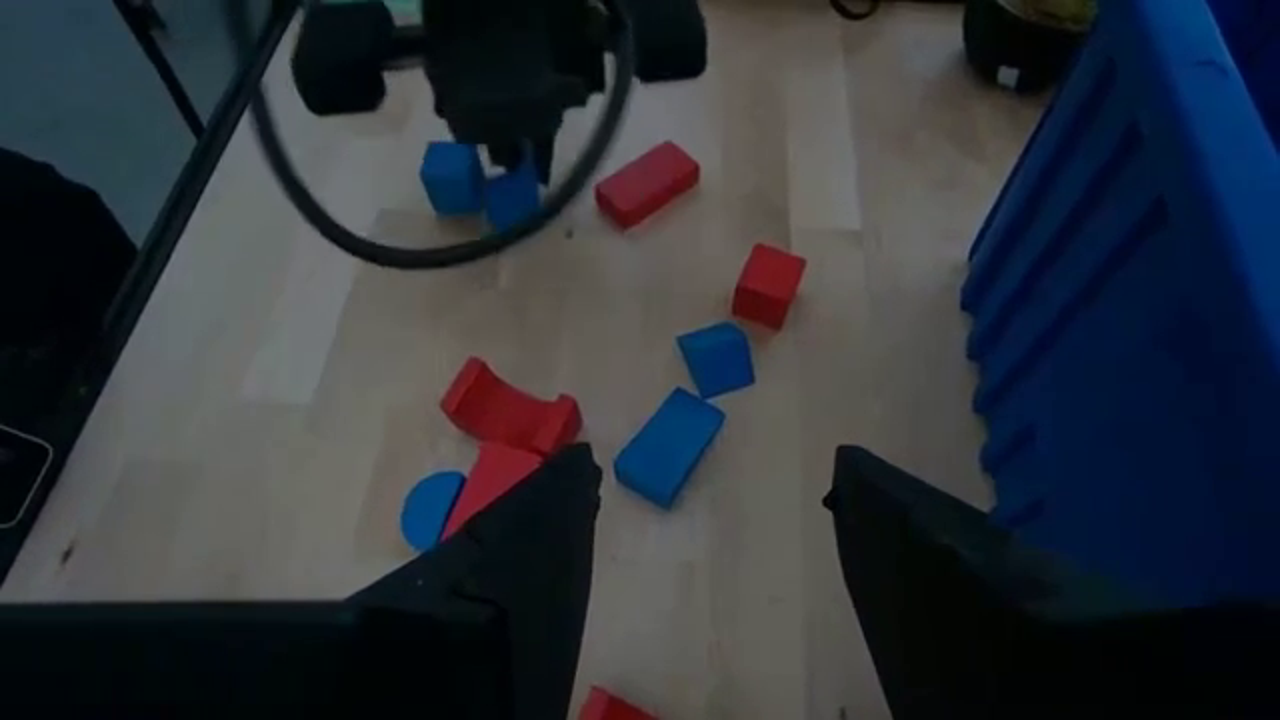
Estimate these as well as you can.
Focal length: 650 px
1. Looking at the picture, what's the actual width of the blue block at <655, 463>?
Just about 3.1 cm.
